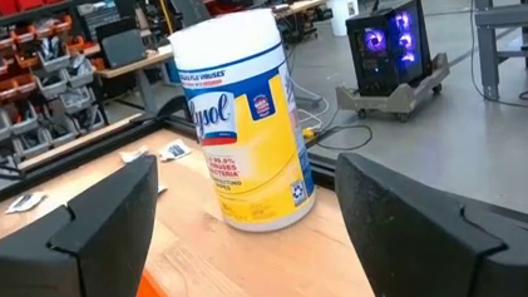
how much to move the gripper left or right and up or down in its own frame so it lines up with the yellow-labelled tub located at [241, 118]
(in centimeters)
2.1 to the right / 9.3 down
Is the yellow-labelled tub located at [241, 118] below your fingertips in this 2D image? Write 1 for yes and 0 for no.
0
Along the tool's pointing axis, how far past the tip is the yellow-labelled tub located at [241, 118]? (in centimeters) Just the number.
25.0
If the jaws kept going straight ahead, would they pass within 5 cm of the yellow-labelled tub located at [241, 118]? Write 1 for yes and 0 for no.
0
